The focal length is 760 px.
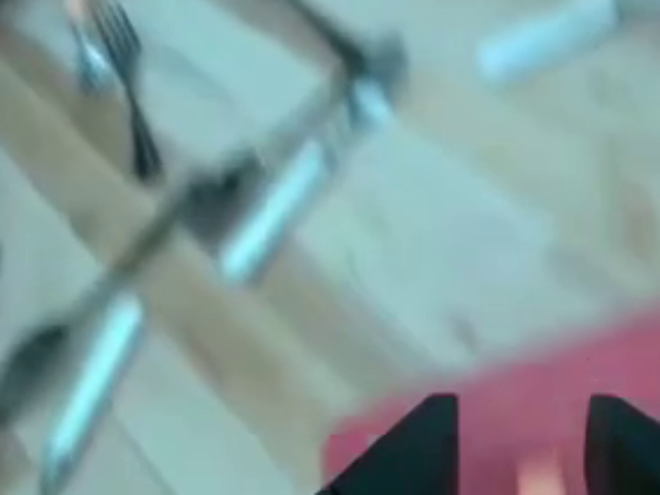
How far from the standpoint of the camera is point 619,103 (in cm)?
38.8

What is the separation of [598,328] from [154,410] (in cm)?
22.0

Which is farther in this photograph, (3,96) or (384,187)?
(3,96)

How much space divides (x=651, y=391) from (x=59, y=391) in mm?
300

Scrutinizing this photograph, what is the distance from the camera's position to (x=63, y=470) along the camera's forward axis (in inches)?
15.25

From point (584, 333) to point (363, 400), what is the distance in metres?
0.11

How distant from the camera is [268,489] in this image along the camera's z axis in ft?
1.12

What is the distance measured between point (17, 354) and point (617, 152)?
341 millimetres

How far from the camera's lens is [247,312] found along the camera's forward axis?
401 millimetres

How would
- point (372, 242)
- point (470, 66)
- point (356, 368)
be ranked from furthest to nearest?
point (470, 66)
point (372, 242)
point (356, 368)

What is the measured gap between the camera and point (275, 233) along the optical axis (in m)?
0.42

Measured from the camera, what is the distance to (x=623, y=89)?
0.39 metres

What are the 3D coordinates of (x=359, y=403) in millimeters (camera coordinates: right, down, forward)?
(14, 72, 348)

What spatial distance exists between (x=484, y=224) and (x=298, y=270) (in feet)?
0.33

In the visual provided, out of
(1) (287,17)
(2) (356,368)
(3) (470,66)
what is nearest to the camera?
(2) (356,368)

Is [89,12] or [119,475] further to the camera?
[89,12]

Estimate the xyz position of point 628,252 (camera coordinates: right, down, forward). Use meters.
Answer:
(0.140, 0.002, 0.339)

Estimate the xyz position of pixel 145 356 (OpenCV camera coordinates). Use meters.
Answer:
(-0.094, 0.058, 0.410)

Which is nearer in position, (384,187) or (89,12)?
(384,187)

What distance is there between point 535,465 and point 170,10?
1.434 feet

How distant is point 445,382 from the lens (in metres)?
0.34

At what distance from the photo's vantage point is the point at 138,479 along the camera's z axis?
36.9cm

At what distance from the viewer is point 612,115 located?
15.21 inches
